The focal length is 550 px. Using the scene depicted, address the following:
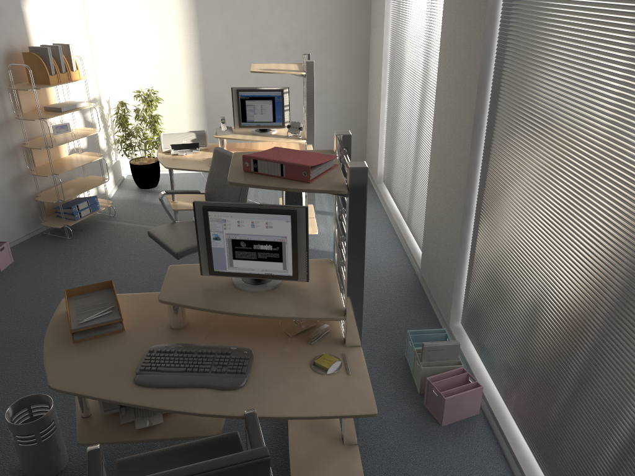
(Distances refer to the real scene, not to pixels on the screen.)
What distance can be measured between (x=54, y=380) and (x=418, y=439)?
181cm

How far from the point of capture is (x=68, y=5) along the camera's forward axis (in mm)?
5180

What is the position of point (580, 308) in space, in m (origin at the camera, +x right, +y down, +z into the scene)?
(1.06, 0.28, 2.22)

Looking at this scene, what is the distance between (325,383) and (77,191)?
389 centimetres

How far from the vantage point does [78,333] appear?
8.20 ft

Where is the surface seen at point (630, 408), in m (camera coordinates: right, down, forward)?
(1.09, 0.60, 1.92)

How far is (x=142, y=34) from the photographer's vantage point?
6133 millimetres

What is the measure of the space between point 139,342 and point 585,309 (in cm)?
190

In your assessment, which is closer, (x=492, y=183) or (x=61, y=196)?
(x=492, y=183)

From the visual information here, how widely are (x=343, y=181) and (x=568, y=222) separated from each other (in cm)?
96

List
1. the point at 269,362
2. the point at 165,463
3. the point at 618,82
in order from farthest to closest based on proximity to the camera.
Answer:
the point at 269,362 → the point at 165,463 → the point at 618,82

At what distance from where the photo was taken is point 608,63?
6.45 feet

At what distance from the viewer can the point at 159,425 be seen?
2.63 m

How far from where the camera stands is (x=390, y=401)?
3.17m

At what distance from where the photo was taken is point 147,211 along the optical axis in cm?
572

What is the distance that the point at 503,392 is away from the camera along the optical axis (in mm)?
3039

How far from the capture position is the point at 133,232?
527 cm

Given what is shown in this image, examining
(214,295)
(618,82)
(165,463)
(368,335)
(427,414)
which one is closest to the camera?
(618,82)

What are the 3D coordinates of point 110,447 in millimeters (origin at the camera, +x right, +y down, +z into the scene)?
(-1085, 1094, 2875)

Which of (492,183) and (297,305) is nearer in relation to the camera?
(297,305)

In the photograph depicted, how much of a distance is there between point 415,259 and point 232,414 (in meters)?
2.85

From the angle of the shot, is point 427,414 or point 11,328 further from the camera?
point 11,328

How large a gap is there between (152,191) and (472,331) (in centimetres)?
413
